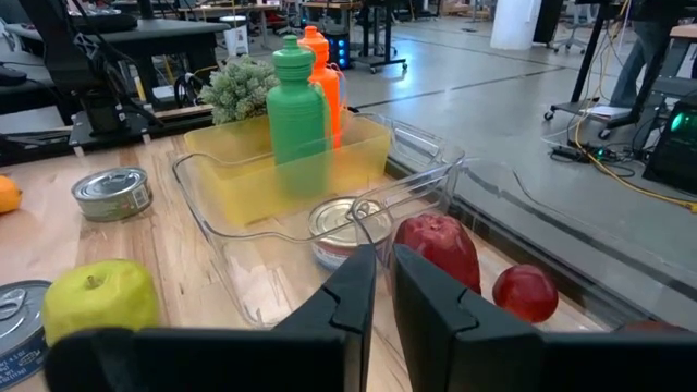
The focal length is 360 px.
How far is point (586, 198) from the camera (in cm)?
207.4
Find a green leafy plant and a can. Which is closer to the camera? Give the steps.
Green leafy plant: at (243, 82), depth: about 55.3 cm
Can: at (112, 194), depth: about 43.1 cm
Depths: 43.1 < 55.3
Closer: can
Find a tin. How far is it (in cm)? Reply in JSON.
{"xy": [334, 246], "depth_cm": 32.8}
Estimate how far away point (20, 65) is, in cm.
91.6
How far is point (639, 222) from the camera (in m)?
1.861
